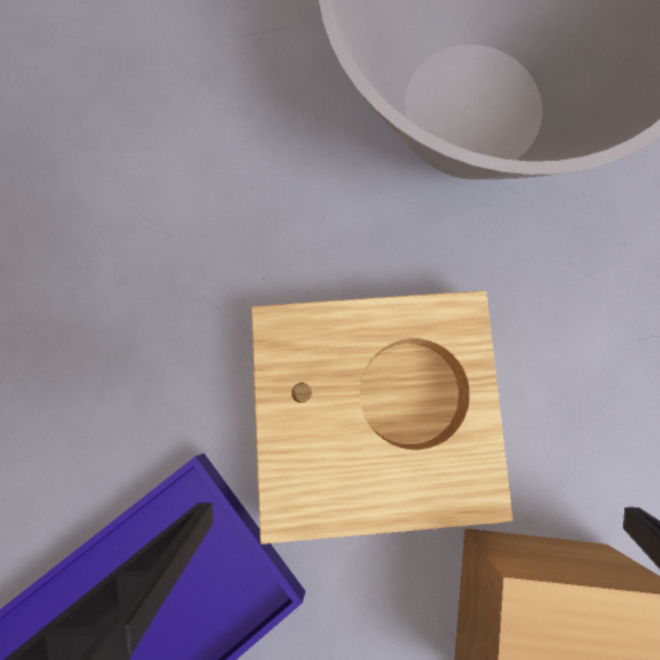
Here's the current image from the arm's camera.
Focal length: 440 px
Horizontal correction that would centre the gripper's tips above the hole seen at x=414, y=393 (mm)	33
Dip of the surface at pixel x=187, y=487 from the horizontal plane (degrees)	0
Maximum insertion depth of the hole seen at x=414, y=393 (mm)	19
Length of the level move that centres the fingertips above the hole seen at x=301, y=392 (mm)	50
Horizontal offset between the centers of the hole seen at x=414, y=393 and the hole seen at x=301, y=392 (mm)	43
